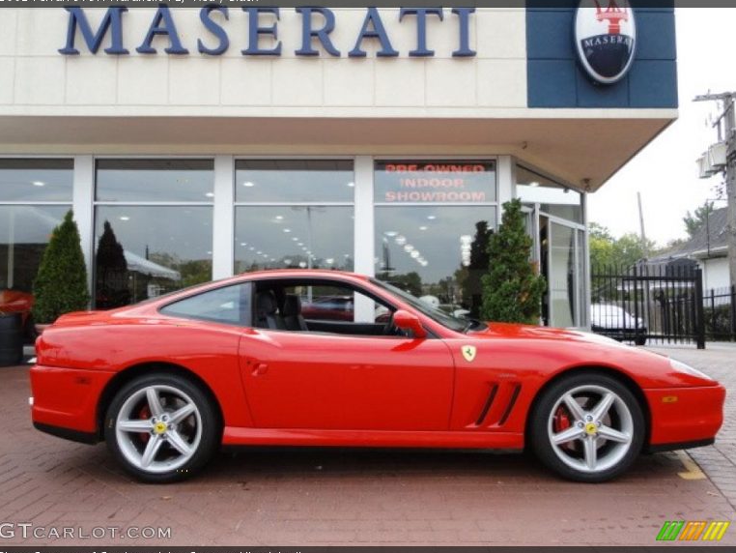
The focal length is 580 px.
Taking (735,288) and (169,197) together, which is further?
(735,288)

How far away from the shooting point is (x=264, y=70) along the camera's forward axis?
8.31 meters

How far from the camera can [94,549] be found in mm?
2930

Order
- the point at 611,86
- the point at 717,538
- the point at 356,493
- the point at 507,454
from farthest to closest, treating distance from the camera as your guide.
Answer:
the point at 611,86, the point at 507,454, the point at 356,493, the point at 717,538

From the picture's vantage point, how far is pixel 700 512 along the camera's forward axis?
336cm

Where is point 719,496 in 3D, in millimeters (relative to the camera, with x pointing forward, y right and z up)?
(3619, 2205, -1380)

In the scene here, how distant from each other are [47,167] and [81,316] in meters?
6.80

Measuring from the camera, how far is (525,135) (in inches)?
358

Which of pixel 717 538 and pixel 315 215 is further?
pixel 315 215

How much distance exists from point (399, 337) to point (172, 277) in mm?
6637

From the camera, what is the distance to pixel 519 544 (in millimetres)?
2960

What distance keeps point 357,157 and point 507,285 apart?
10.7 feet

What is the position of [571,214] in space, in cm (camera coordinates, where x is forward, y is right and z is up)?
(1171, 413, 126)

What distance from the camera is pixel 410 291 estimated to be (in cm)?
957

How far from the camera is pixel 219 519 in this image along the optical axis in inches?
129

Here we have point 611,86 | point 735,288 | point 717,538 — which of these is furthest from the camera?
point 735,288

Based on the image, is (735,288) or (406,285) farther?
(735,288)

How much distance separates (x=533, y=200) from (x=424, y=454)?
23.2ft

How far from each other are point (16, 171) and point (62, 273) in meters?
2.37

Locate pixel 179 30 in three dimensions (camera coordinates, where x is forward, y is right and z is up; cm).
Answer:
(838, -274, 356)

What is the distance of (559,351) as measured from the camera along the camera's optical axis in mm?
3791

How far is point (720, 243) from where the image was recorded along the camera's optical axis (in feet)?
96.7

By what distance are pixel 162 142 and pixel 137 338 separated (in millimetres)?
6483
